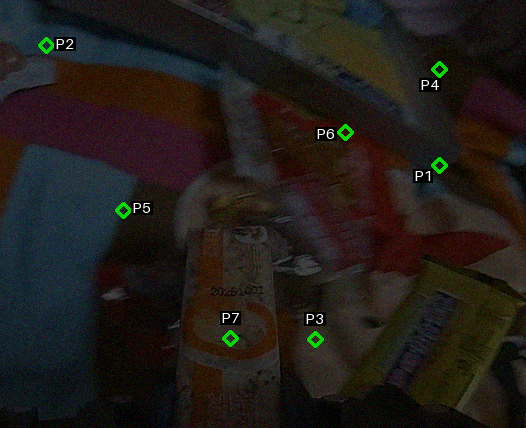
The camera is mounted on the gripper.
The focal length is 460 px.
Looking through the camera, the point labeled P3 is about 29 cm away.
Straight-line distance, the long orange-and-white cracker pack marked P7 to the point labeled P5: 12 cm.
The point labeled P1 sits 39 cm from the camera.
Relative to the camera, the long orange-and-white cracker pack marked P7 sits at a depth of 14 cm.
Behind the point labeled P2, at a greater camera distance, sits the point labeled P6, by 10 cm.
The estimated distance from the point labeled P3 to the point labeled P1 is 21 cm.
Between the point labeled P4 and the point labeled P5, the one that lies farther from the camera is the point labeled P4.
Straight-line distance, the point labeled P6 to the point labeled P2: 22 cm.
